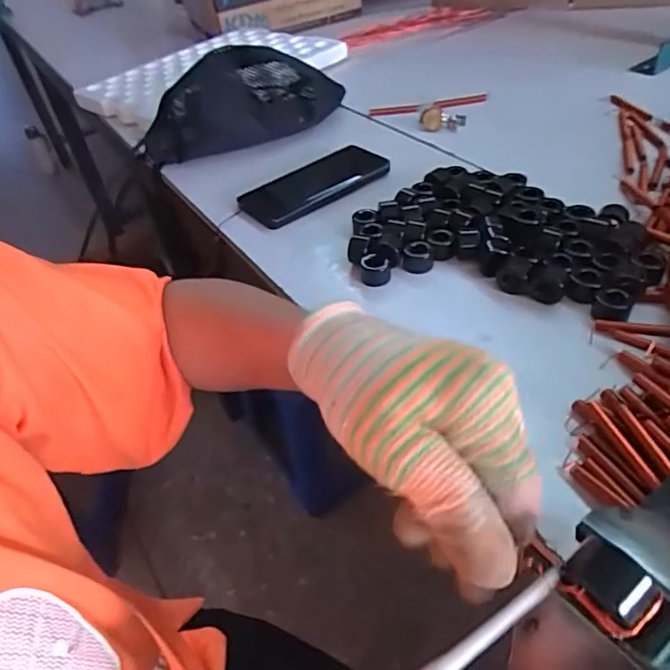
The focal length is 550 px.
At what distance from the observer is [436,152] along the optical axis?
0.659 m

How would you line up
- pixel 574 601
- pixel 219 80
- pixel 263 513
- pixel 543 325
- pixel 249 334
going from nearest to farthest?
pixel 574 601, pixel 249 334, pixel 543 325, pixel 219 80, pixel 263 513

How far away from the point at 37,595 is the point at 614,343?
374mm

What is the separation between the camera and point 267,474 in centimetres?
121.9

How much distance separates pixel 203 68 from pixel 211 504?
847mm

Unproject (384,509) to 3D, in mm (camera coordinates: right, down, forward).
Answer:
(97, 347, 1085)

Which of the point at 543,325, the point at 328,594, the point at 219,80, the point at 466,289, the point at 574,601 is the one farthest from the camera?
the point at 328,594

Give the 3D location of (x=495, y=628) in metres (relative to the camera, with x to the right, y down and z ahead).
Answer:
(0.058, 0.107, 0.198)

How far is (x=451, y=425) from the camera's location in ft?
0.692

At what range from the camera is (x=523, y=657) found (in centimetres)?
19.8

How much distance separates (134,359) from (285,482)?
0.923m

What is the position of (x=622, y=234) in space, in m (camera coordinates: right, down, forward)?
(0.242, -0.084, 0.459)

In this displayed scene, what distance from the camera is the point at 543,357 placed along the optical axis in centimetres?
40.1

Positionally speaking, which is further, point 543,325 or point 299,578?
point 299,578

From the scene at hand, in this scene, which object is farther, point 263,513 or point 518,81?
point 263,513

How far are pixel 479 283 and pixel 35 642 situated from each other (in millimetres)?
385

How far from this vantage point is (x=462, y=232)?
481mm

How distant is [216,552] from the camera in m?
1.093

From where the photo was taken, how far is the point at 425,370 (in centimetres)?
21.8

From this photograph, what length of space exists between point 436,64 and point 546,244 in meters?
0.574

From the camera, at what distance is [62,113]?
200.4 centimetres

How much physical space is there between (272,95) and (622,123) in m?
0.443

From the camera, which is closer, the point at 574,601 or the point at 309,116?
the point at 574,601
